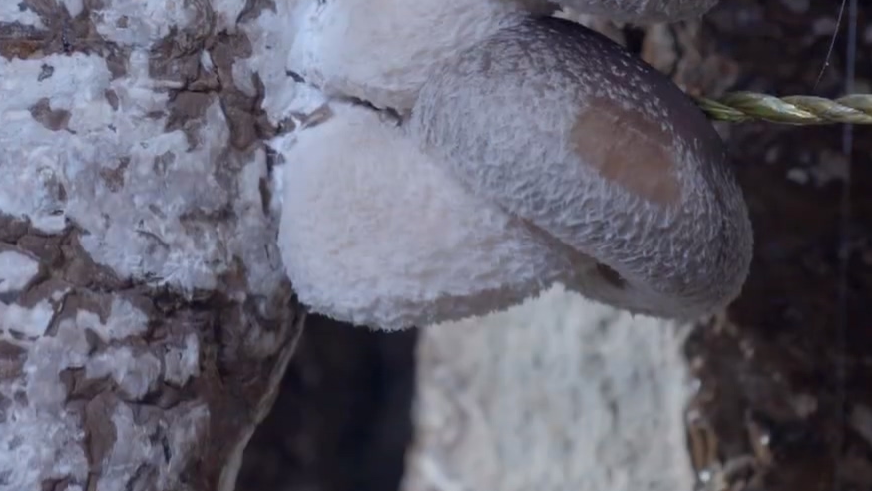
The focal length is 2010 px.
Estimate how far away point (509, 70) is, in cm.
33.7
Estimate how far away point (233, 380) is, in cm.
37.0
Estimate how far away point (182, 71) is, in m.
0.362
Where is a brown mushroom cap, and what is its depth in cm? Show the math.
Pixel: (597, 165)
Edge pixels: (459, 57), (742, 279)
Apparent size = sqrt((742 - 459)**2 + (279 - 57)**2) = 360 px
Real size ~ 6.0 cm
Distance from the camera = focal length * real size / apparent size = 2010 * 6.0 / 360 = 33.5 cm
